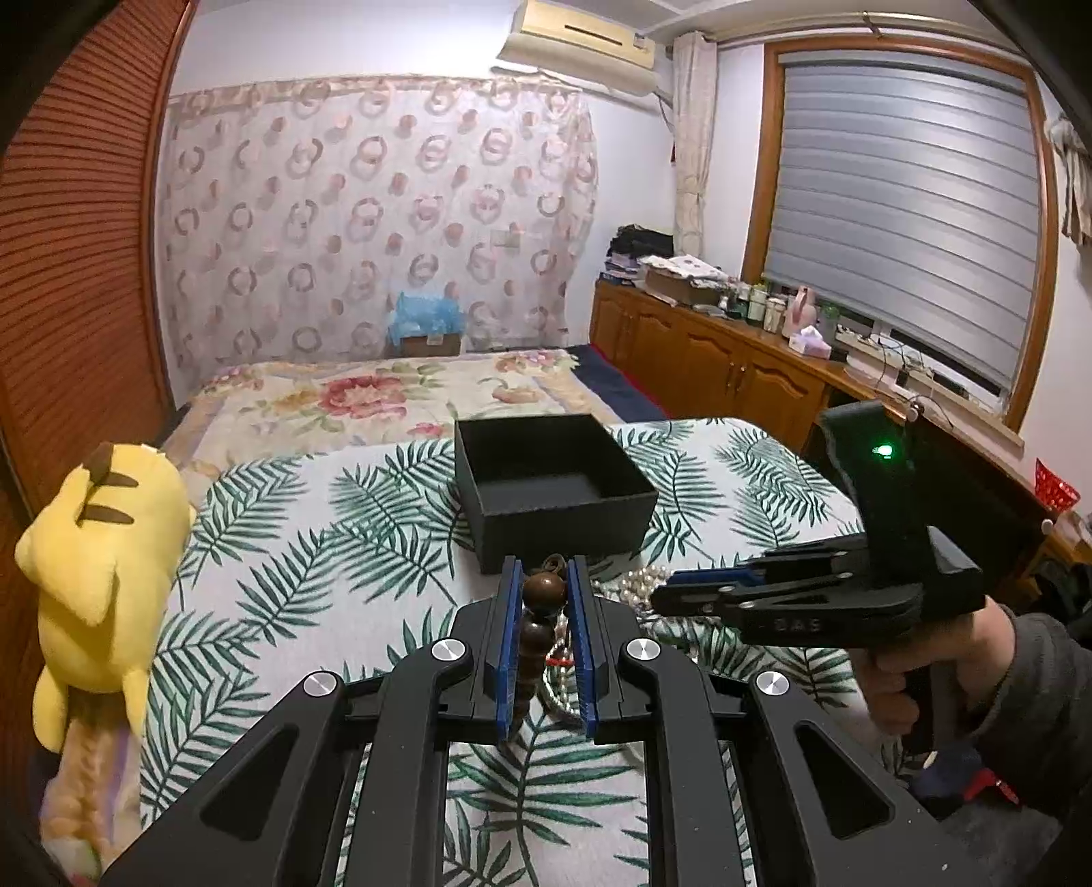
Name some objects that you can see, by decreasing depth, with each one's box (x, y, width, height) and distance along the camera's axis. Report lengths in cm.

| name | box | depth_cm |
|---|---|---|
| blue plastic bag | [388, 293, 77, 53] | 195.9 |
| cardboard box | [385, 334, 77, 24] | 193.7 |
| cardboard box | [644, 267, 78, 38] | 187.5 |
| floral curtain | [157, 76, 440, 314] | 146.8 |
| wooden cabinet | [732, 350, 93, 102] | 138.9 |
| tissue box | [789, 334, 43, 25] | 129.3 |
| black box | [455, 415, 202, 159] | 37.5 |

